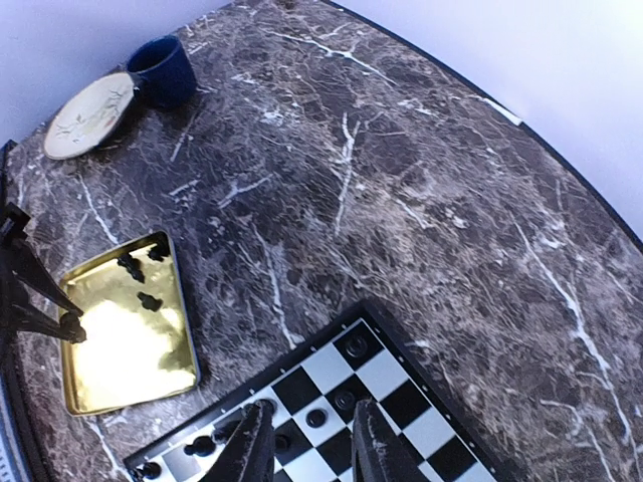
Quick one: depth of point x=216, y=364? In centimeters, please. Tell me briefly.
The range from the camera to point x=216, y=364 is 29.7 centimeters.
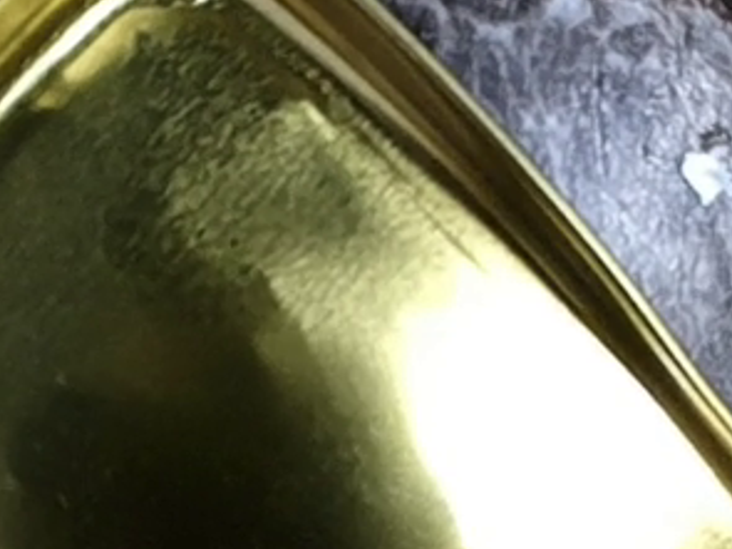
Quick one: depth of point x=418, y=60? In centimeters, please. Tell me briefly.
The range from the camera to point x=418, y=60 is 6.9 centimeters.
